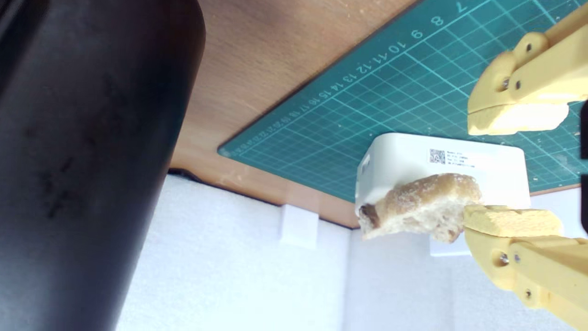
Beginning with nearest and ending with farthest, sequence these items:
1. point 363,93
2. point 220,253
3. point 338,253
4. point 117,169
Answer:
point 117,169
point 363,93
point 220,253
point 338,253

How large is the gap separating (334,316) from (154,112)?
1.917 ft

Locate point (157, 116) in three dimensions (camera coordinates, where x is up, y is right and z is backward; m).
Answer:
(0.023, -0.054, -0.148)

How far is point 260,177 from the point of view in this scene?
20.23 inches

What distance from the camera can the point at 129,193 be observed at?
0.443 ft

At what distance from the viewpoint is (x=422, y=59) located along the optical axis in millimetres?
237

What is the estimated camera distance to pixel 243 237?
0.572m

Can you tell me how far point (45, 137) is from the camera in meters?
0.109

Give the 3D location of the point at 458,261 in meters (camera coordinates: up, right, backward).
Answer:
(-0.129, 0.250, -0.501)

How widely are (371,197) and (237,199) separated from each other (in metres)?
0.300

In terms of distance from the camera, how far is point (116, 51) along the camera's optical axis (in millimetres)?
133

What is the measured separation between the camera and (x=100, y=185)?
124mm

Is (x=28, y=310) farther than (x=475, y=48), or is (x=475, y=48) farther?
(x=475, y=48)

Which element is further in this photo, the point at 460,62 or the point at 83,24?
the point at 460,62

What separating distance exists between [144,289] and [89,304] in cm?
39.2

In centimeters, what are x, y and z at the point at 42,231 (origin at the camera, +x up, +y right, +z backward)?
(-1.8, -7.4, -10.6)

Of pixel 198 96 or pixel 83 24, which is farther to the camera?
pixel 198 96

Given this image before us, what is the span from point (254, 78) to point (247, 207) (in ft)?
1.099

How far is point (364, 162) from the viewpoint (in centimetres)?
38.1

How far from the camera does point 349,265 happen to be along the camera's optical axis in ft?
2.225

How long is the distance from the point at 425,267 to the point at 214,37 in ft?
1.534

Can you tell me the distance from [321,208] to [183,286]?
0.262m

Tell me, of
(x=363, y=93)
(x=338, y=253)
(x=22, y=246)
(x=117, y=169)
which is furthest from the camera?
(x=338, y=253)
